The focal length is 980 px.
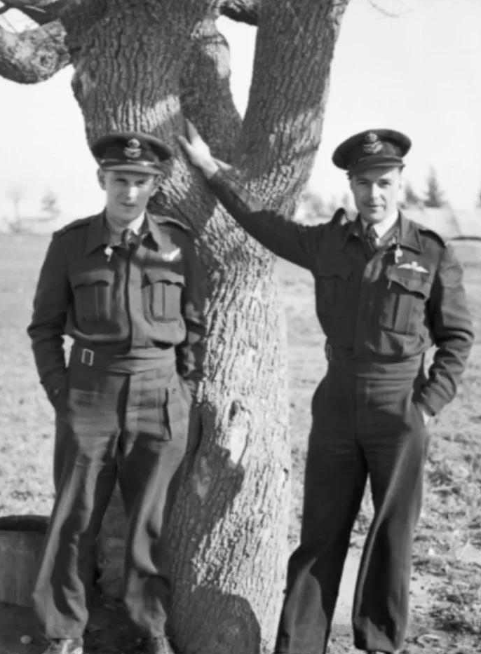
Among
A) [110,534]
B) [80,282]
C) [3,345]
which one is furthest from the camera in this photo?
[3,345]

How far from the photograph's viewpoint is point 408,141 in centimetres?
424

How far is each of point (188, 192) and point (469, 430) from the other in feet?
19.0

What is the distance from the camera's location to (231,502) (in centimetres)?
455

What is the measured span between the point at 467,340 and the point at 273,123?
4.47 feet

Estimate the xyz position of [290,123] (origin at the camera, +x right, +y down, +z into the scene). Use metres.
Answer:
(0.24, -0.95, 4.59)

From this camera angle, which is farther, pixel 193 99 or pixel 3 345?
pixel 3 345

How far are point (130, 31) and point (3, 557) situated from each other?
256 centimetres

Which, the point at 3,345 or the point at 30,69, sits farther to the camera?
the point at 3,345

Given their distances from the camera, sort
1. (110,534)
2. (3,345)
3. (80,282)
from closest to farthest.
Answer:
(80,282) < (110,534) < (3,345)

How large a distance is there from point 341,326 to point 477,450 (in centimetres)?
489

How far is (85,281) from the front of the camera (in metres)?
4.09

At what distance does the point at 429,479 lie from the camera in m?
7.74

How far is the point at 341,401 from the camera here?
4083mm

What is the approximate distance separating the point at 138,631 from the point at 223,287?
5.28ft

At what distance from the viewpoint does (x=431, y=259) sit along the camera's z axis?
410 centimetres

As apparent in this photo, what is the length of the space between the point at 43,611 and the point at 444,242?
91.4 inches

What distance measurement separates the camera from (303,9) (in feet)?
14.8

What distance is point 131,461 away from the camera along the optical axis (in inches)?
163

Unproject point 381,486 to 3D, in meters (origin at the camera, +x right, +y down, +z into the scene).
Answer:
(0.59, 0.67, 4.09)

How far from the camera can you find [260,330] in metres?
4.67

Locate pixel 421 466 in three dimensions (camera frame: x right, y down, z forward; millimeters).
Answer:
(760, 587, 4099)
